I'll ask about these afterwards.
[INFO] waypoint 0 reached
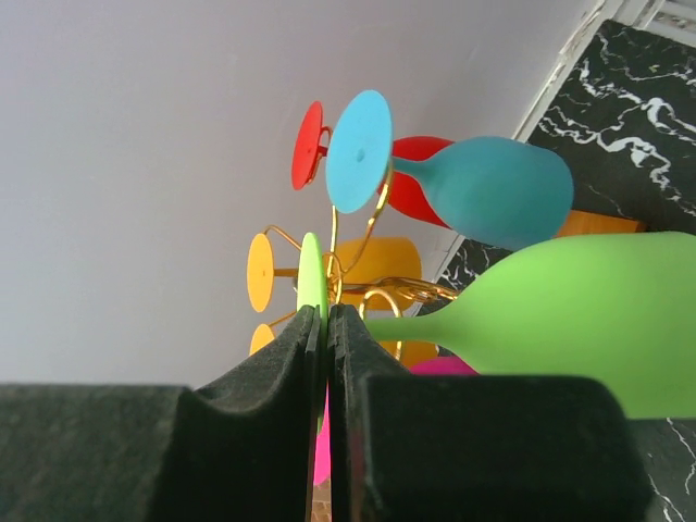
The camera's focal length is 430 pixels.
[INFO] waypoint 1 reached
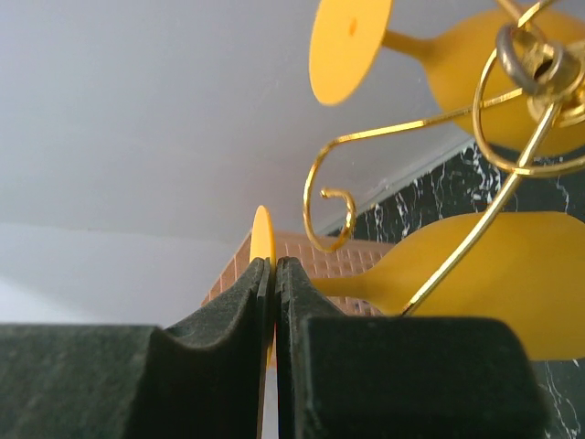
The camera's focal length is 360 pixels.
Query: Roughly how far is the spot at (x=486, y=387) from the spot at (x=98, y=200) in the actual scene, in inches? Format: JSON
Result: {"estimate_in": 31.9}
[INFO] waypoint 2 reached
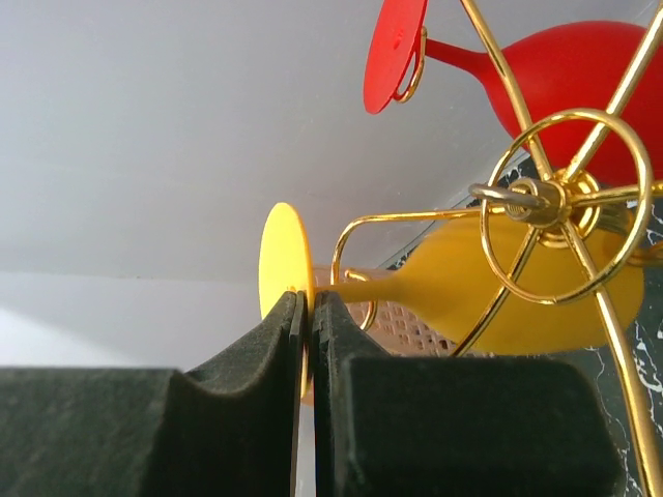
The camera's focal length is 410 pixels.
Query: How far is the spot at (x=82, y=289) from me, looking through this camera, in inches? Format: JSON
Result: {"estimate_in": 34.7}
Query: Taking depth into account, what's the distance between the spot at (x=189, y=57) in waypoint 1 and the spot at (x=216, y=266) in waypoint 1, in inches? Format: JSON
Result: {"estimate_in": 24.2}
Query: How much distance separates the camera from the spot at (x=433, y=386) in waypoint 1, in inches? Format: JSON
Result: {"estimate_in": 1.2}
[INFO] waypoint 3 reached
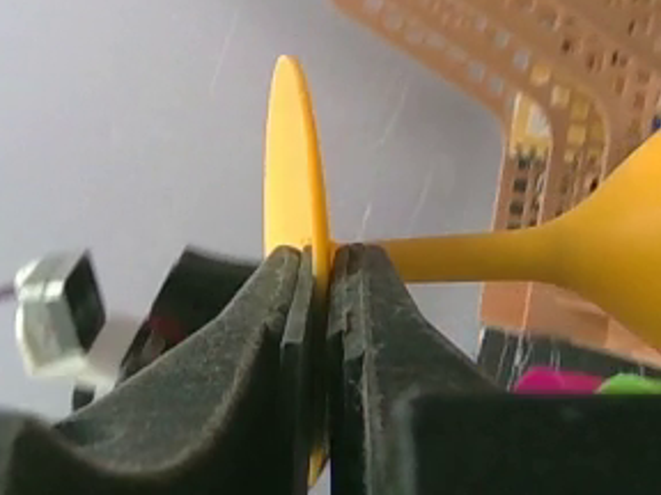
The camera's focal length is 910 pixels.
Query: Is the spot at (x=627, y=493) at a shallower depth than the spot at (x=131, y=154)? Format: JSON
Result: {"estimate": true}
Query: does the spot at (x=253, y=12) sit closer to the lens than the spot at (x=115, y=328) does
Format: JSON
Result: {"estimate": false}
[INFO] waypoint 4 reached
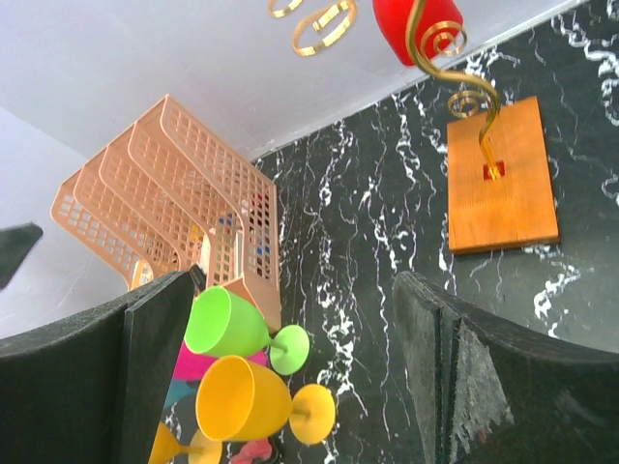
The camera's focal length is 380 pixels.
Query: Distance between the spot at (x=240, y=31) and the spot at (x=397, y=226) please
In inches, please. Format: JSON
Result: {"estimate_in": 17.3}
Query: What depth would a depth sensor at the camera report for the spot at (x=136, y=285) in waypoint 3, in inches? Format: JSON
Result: {"estimate_in": 36.4}
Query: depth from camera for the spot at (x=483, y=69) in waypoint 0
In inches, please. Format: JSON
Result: {"estimate_in": 21.0}
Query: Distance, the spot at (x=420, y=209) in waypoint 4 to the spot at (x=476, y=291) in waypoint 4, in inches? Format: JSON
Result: {"estimate_in": 6.0}
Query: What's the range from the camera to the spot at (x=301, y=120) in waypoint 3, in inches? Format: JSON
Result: {"estimate_in": 6.1}
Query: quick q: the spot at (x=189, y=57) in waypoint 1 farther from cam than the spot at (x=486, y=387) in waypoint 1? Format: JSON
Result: {"estimate": true}
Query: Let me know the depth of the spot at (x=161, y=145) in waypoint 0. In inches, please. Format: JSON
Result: {"estimate_in": 18.7}
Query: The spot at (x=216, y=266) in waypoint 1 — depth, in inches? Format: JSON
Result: {"estimate_in": 36.9}
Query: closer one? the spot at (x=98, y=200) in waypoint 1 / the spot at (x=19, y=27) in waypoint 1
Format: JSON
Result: {"estimate": "spot at (x=19, y=27) in waypoint 1"}
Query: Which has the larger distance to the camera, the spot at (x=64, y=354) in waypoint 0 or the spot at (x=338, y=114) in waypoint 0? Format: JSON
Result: {"estimate": "spot at (x=64, y=354) in waypoint 0"}
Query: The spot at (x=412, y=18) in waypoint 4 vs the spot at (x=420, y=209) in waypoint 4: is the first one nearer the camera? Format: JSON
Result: {"estimate": true}
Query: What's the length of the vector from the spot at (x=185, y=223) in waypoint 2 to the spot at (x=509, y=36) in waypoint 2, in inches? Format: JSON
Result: {"estimate_in": 22.8}
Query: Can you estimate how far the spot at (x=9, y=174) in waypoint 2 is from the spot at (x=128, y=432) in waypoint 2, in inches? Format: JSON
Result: {"estimate_in": 28.7}
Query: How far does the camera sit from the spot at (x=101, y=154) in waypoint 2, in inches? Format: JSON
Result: {"estimate_in": 22.0}
